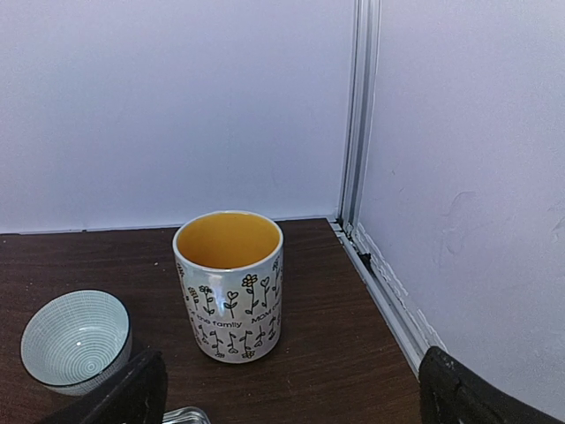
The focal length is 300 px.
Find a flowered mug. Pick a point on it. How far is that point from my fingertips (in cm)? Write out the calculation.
Where the fingertips would meet: pixel (291, 370), depth ≈ 9.2 cm
Flowered mug: pixel (228, 252), depth ≈ 27.5 cm
Ahead = object depth − fingertip depth = 27.5 − 9.2 = 18.3 cm
Right of the fingertips ≈ -5.6 cm
Down from the fingertips ≈ -1.6 cm
Distance = √(ahead² + right² + down²) = √(18.3² + (-5.6)² + (-1.6)²) = 19.2 cm
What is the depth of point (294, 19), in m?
0.39
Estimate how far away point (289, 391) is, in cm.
23.0
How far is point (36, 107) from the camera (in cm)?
35.6
